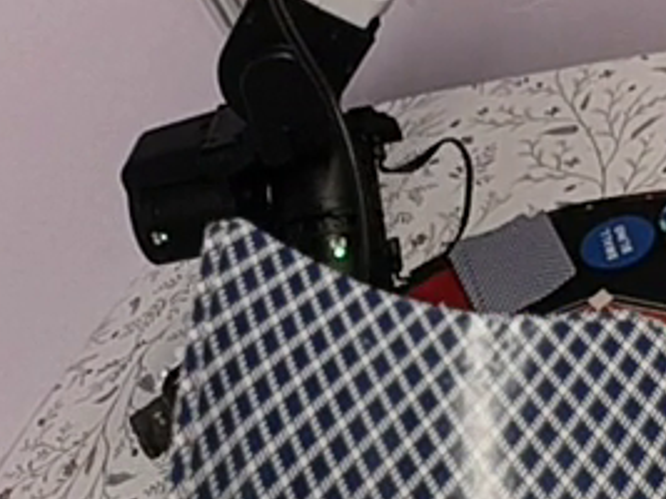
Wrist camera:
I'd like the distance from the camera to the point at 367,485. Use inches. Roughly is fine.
3 inches or so.
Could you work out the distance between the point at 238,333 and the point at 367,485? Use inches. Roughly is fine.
Around 1 inch, point to point.
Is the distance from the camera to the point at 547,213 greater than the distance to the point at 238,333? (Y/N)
Y.
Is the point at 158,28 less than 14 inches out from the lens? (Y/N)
N.
